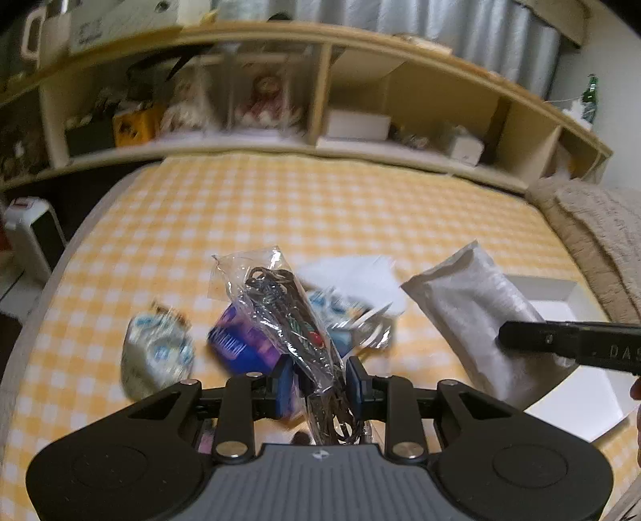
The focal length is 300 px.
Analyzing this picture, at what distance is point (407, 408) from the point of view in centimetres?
8.0

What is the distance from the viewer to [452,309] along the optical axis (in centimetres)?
20.9

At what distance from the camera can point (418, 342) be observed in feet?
1.130

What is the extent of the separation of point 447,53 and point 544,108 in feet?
0.982

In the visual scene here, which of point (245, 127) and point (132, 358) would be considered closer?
point (132, 358)

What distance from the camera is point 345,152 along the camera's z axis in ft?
2.048

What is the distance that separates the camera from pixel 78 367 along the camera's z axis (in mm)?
229

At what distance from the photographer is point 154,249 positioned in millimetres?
358

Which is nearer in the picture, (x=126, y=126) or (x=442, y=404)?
(x=442, y=404)

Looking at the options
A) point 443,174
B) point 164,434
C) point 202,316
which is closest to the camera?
point 164,434

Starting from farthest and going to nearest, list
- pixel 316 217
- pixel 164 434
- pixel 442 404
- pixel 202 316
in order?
pixel 316 217
pixel 202 316
pixel 442 404
pixel 164 434

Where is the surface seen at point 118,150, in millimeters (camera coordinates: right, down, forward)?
(-506, -357, 561)

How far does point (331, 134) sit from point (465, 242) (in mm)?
410

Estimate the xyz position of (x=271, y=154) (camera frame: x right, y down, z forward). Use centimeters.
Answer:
(-10.4, -29.8, 59.3)

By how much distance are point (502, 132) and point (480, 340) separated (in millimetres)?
1007

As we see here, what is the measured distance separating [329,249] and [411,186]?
0.971 ft

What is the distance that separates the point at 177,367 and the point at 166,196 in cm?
33.9

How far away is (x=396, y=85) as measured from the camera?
2.289 ft

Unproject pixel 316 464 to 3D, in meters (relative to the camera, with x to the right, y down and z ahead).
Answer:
(-0.001, 0.036, 0.056)

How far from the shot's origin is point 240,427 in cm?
6.9

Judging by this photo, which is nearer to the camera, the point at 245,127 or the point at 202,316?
the point at 202,316

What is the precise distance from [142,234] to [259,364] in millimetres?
275

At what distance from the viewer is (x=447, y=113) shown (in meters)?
0.765
